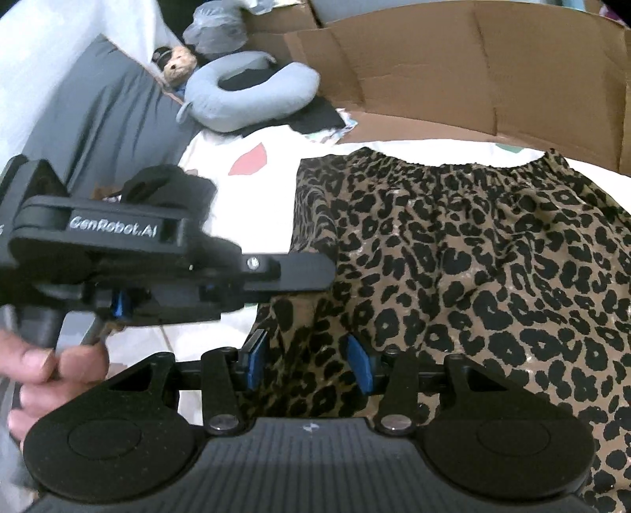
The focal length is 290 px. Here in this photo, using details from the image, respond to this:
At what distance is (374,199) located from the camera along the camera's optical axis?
1.016 feet

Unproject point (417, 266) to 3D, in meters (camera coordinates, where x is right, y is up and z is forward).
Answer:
(0.086, 0.005, 0.242)

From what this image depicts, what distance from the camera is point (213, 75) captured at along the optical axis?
47.8 cm

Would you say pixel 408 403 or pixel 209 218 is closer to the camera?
pixel 408 403

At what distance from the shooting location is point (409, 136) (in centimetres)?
42.6

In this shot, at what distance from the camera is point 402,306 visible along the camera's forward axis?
0.748 feet

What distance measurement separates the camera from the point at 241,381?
86 millimetres

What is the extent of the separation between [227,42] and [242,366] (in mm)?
733

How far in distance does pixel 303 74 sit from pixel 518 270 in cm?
47.7

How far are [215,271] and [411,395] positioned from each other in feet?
0.27

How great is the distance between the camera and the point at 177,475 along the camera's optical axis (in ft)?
0.12

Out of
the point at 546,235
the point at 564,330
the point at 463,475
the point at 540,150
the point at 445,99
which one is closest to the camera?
the point at 463,475

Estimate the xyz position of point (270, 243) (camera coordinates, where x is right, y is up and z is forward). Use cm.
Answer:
(-6.1, 3.6, 37.7)

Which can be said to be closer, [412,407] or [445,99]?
[412,407]

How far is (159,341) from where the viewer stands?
32.7 cm

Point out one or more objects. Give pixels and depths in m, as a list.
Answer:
- sheet (251, 186): 0.451 m
- plush toy (178, 63): 0.477 m
- garment (473, 276): 0.212 m
- brown cardboard box (473, 71): 0.314 m
- grey neck pillow (251, 94): 0.450 m
- elastic waistband (453, 169): 0.278 m

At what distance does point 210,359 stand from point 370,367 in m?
0.05

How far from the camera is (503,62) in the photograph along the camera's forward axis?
10.44 inches
